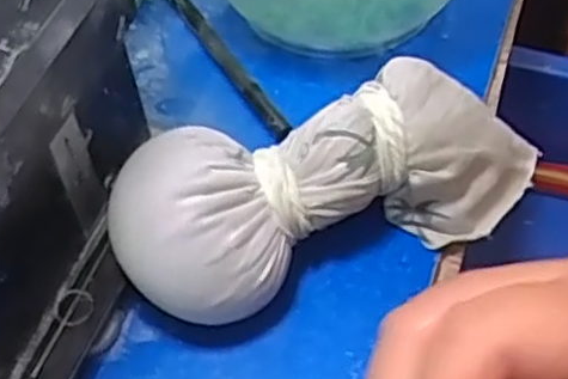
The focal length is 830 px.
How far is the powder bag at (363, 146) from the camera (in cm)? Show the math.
Edges: (118, 262), (510, 126)
Real size ≈ 13.9 cm
Size in pixels = √((510 − 118)² + (262 − 126)²) = 415 px
Distance from the camera = focal length × real size ÷ size in pixels = 830 × 13.9 ÷ 415 = 27.8 cm
